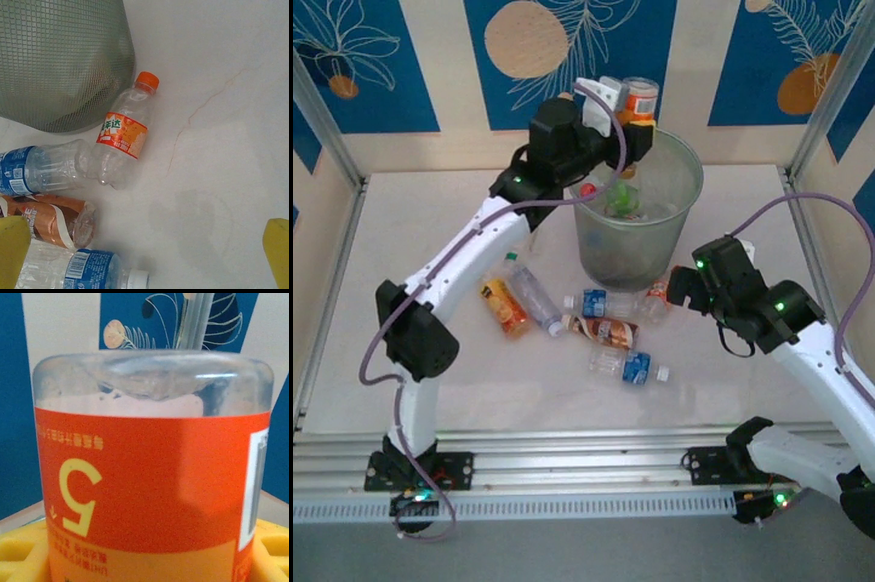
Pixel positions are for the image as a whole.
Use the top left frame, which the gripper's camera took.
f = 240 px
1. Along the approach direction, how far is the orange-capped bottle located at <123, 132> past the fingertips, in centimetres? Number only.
19.1
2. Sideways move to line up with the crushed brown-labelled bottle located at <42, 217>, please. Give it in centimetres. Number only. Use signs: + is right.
-12.2
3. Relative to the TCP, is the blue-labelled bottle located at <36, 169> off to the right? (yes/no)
no
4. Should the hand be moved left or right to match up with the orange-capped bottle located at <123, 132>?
left
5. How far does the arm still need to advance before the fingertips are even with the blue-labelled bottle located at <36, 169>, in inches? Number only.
7.0
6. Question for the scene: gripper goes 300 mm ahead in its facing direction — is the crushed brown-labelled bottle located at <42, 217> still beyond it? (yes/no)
no
